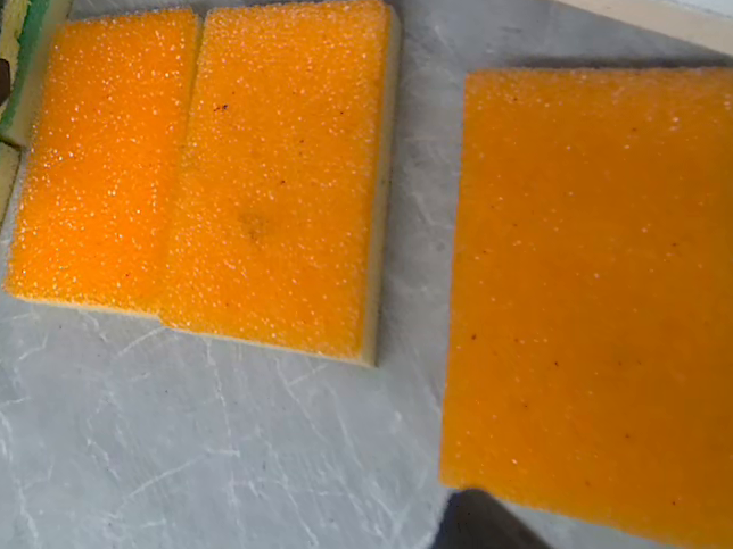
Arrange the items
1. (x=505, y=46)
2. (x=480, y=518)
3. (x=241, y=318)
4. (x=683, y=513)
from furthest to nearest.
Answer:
1. (x=505, y=46)
2. (x=241, y=318)
3. (x=683, y=513)
4. (x=480, y=518)

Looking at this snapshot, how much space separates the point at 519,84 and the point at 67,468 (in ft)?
0.651

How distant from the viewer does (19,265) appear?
0.937 feet

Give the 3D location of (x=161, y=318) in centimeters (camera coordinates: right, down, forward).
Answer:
(-6.9, 1.6, 27.1)

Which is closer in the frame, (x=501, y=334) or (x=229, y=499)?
(x=501, y=334)

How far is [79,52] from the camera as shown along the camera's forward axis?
0.988 ft

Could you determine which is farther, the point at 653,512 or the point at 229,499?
the point at 229,499

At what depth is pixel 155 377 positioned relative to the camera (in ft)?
0.942

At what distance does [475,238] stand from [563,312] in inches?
1.09

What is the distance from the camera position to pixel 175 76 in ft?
0.946

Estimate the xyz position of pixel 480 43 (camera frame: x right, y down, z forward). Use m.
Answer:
(0.038, -0.075, 0.289)

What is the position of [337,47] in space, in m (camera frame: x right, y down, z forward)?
(-0.008, -0.073, 0.276)

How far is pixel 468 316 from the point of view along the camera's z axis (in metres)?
0.252

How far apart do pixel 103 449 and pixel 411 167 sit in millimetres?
145

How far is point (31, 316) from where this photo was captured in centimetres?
30.3

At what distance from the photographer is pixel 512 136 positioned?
10.21 inches

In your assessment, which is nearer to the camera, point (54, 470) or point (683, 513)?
point (683, 513)

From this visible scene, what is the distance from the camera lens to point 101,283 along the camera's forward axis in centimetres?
27.7

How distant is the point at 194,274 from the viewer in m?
0.270

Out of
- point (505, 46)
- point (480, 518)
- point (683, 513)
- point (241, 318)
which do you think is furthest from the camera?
point (505, 46)

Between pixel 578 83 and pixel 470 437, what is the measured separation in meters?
0.100

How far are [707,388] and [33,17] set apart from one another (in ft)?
0.847

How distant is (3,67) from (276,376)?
0.478 feet
